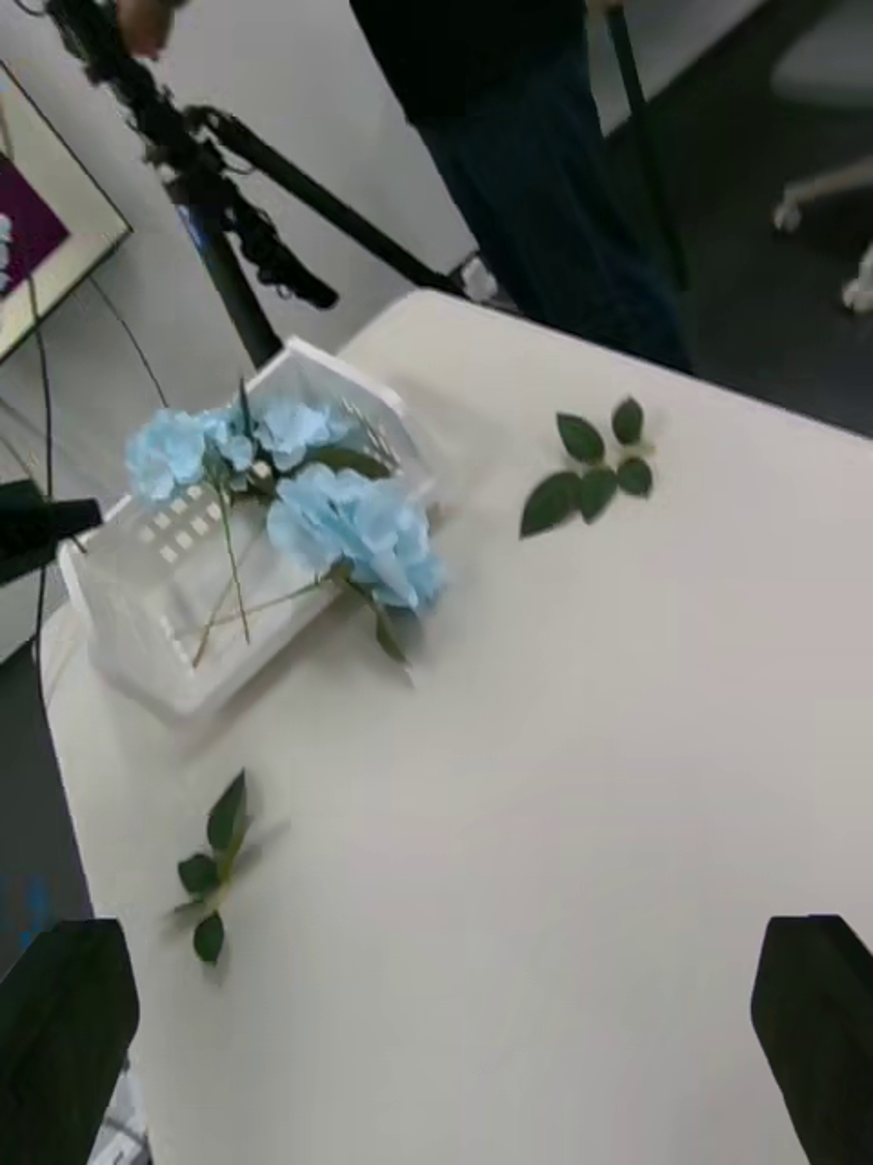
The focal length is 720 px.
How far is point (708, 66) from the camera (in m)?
2.560
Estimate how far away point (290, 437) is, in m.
0.714
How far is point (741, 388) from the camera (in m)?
1.661
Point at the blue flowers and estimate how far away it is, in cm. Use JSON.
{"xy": [344, 528], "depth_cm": 60.0}
